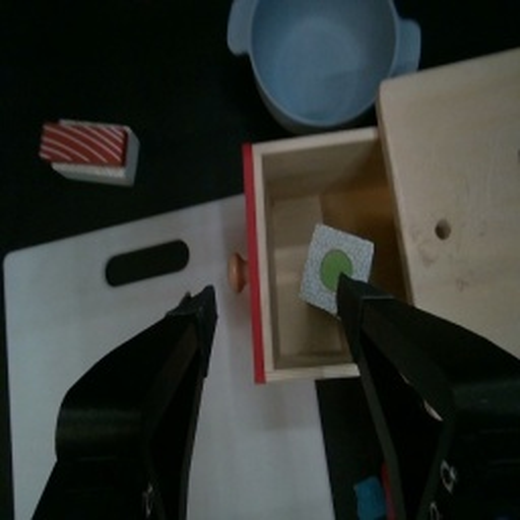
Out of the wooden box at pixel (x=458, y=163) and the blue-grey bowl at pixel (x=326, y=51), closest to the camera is the wooden box.
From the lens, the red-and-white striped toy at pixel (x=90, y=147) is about 31 centimeters away.
